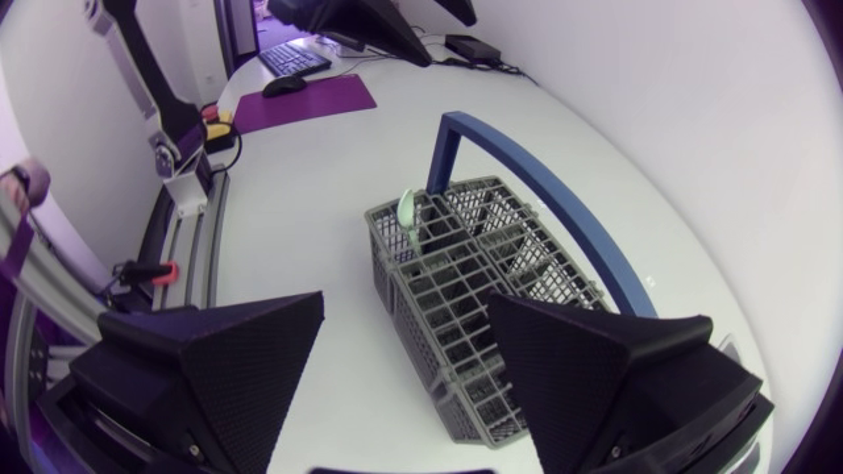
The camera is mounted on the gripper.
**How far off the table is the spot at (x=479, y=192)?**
Its height is 115 mm.

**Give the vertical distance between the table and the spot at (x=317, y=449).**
Its height is 0 mm.

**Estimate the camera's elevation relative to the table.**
It's 310 mm up.

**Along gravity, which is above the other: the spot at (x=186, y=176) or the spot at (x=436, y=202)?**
It's the spot at (x=436, y=202).

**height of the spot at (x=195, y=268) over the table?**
Its height is 39 mm.

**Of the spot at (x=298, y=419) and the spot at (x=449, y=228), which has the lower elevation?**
The spot at (x=298, y=419) is lower.

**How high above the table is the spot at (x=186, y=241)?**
It's 40 mm up.

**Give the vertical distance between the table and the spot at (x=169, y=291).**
Its height is 40 mm.

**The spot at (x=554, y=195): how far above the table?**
Its height is 217 mm.

